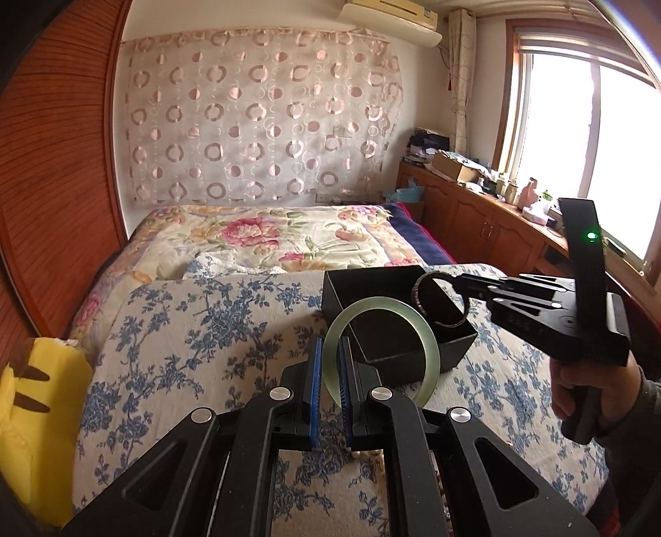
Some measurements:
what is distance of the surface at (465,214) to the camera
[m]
about 1.510 m

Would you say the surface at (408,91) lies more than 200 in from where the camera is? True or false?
false

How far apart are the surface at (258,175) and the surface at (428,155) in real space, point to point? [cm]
about 142.5 cm

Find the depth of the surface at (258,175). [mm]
about 1865 mm

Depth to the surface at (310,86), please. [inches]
about 60.3 in

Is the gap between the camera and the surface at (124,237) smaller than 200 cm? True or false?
true

